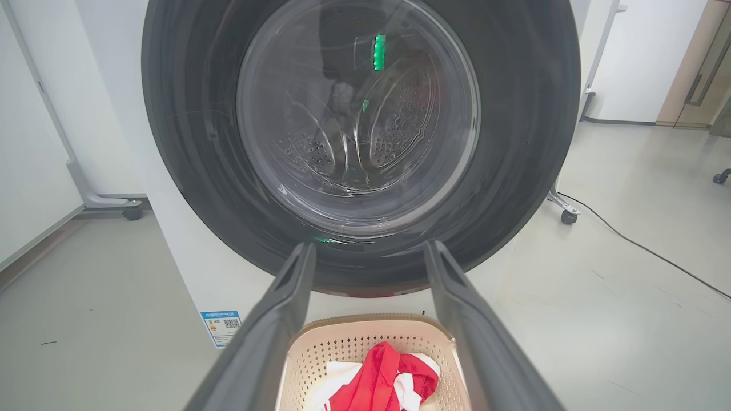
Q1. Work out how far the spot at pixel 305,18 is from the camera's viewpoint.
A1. 30.0 cm

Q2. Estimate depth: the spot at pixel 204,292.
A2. 48.5 cm

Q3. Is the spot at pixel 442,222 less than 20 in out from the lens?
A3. yep

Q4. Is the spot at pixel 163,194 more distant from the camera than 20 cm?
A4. yep

